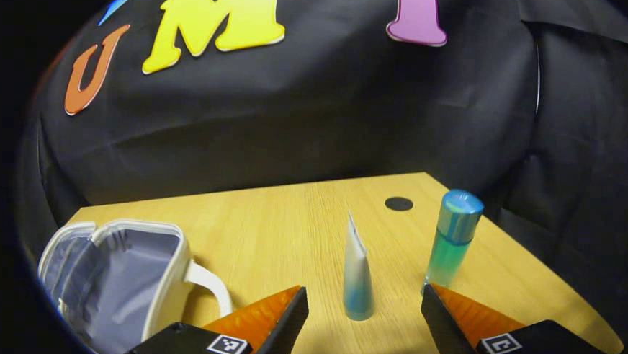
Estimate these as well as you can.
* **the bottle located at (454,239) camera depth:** 14.6 centimeters.
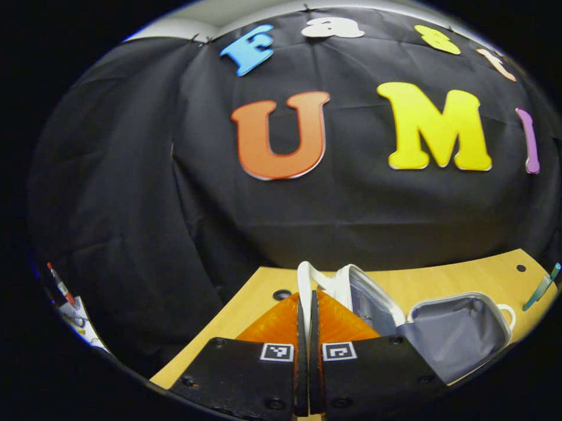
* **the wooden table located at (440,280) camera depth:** 35.3 centimeters.
